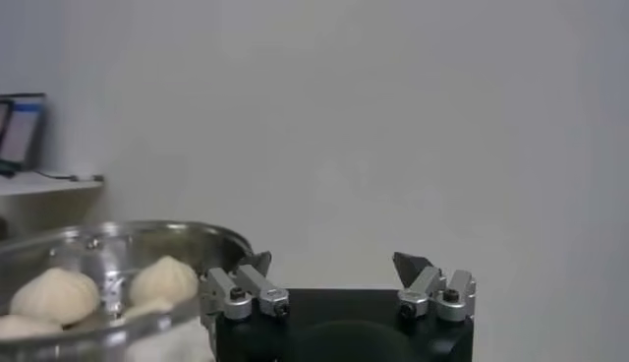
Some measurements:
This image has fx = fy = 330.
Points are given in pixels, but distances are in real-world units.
A straight line from the point at (481, 264) to the point at (222, 46) would be 62.8 centimetres long.
The camera is separated from the point at (523, 203) by 42.3 centimetres.
Straight-line distance, the point at (182, 162) to the point at (434, 85): 57.0 centimetres.
In camera coordinates, the point at (481, 264) has a depth of 45.6 centimetres.
From the camera's viewpoint, the farther of the point at (182, 162) and the point at (432, 135) is the point at (182, 162).
The distance from the camera to the point at (222, 46) exceeds that to the point at (539, 46) by 27.3 centimetres.
